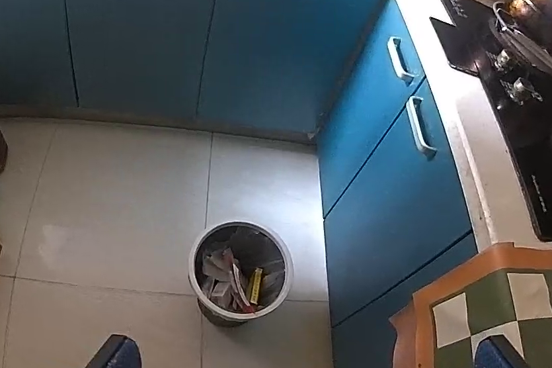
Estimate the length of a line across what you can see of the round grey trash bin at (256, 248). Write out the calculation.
Actual size ≈ 24.7 cm
Opposite edges: (221, 223), (258, 317)
Size in pixels = √((258 − 221)² + (317 − 223)²) = 101 px
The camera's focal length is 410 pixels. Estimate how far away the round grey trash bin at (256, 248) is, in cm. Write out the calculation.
Distance = focal length × actual size ÷ size in pixels = 410 × 24.7 ÷ 101 = 100.3 cm
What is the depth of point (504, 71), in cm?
71.2
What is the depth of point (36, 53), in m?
0.906
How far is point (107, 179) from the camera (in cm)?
116.0
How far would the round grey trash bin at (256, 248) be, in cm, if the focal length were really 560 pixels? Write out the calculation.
Distance = focal length × actual size ÷ size in pixels = 560 × 24.7 ÷ 101 = 137.0 cm
